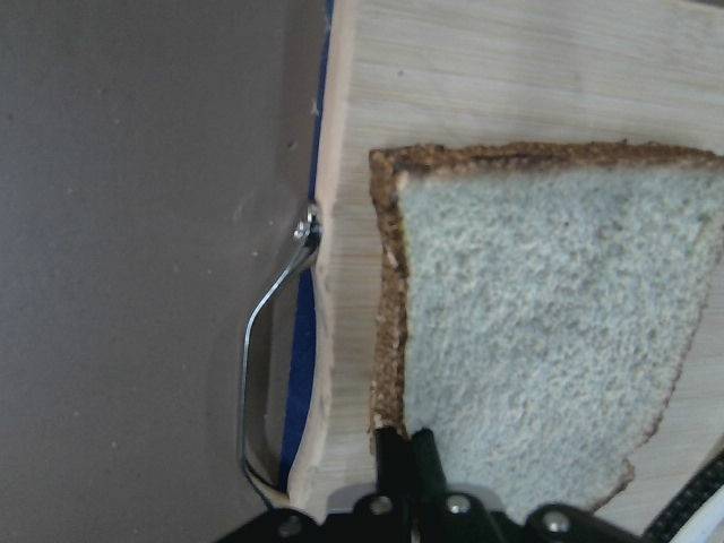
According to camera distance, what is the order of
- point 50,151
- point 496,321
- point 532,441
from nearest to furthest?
point 50,151 < point 496,321 < point 532,441

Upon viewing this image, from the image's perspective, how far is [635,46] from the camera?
0.140m

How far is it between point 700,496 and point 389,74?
0.727 ft

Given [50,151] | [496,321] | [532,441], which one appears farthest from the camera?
[532,441]

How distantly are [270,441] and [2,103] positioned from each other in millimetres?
118

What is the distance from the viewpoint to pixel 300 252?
148 mm

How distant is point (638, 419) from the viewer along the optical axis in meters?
0.176

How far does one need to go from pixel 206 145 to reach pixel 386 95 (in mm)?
46

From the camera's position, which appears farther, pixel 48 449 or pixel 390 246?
pixel 48 449

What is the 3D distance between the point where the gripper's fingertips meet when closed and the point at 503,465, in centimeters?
3.3

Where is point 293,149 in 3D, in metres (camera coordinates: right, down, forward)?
(-0.018, -0.032, 0.137)

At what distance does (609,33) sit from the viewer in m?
0.137

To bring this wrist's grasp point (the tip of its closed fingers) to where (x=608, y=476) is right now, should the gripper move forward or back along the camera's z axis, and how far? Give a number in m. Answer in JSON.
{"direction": "forward", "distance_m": 0.023}

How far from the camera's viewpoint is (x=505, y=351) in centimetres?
14.9

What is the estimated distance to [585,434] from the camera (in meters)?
0.172

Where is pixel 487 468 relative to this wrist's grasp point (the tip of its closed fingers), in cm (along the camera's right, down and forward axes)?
(2.7, 0.4, 0.4)

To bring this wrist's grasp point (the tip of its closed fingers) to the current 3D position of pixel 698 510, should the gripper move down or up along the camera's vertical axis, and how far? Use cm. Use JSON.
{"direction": "down", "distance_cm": 4.5}

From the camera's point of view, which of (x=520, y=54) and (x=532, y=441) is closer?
(x=520, y=54)

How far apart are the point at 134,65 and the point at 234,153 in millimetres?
30

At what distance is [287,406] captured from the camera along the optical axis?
6.57 inches

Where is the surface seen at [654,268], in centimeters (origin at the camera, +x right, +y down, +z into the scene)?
(8.4, -0.1, 15.3)

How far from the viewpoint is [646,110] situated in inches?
5.83

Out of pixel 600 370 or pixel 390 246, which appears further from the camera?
pixel 600 370

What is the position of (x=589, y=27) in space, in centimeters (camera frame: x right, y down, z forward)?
(5.8, -6.3, 13.5)

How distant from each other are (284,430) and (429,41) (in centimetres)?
12.2

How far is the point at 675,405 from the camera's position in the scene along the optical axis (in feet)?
0.660
